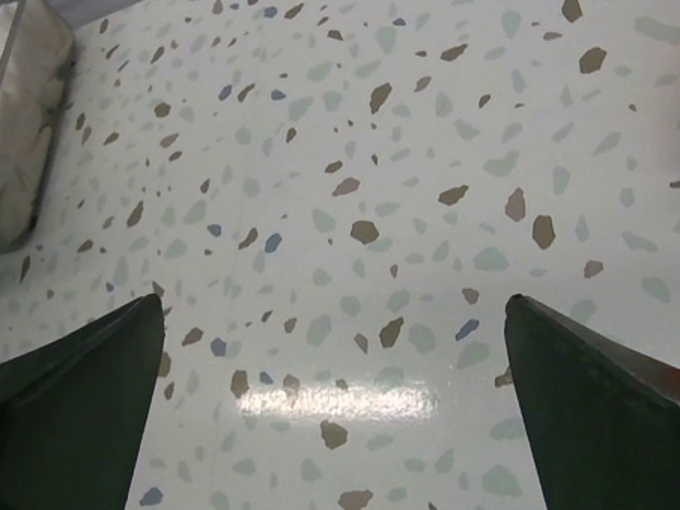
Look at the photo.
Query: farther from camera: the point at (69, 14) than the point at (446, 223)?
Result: yep
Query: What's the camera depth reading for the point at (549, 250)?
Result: about 32.7 centimetres
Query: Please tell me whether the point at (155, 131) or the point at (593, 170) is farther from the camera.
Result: the point at (155, 131)
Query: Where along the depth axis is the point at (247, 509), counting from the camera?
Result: about 36.0 centimetres
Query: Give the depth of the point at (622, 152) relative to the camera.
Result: about 32.6 centimetres
